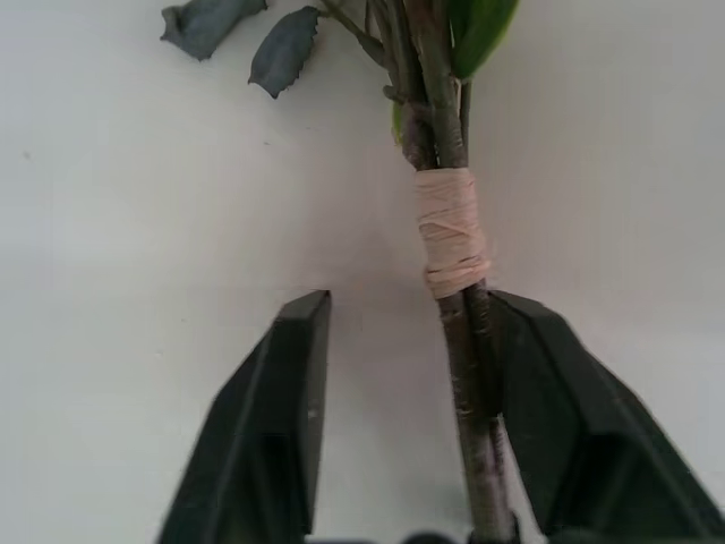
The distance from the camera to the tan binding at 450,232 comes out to 0.088 meters.
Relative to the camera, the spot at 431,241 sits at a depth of 0.090 meters.
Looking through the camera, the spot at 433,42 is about 0.086 meters away.
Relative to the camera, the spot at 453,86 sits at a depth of 0.088 meters.
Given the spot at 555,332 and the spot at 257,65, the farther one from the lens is the spot at 257,65.
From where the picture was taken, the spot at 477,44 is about 0.084 meters away.
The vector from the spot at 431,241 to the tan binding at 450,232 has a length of 0.004 meters.
